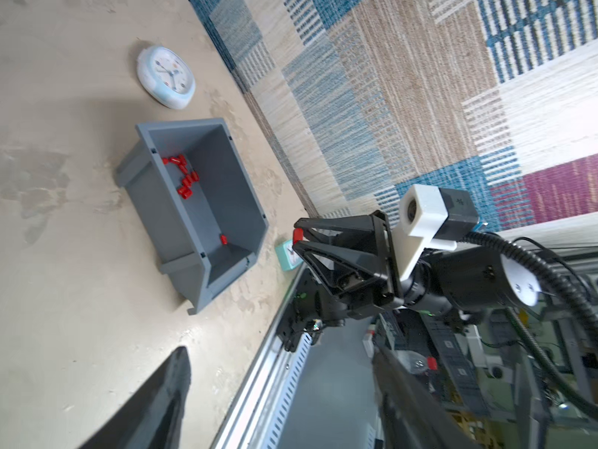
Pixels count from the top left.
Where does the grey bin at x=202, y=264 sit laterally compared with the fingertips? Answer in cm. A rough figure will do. left 11 cm
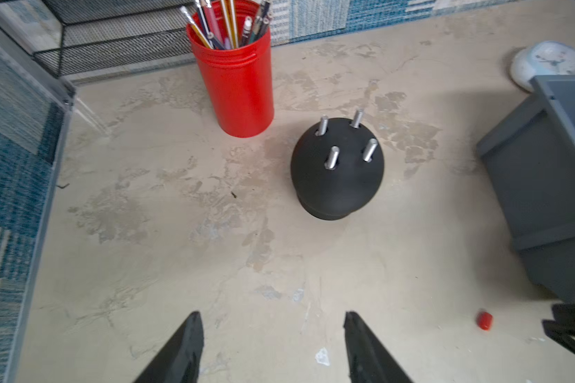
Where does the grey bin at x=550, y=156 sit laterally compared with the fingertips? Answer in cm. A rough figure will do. right 32 cm
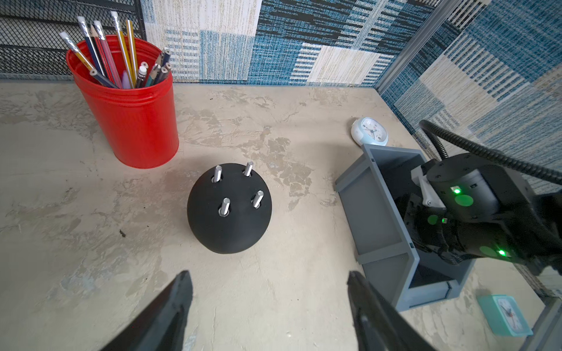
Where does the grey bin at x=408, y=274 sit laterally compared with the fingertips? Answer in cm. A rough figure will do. right 19 cm
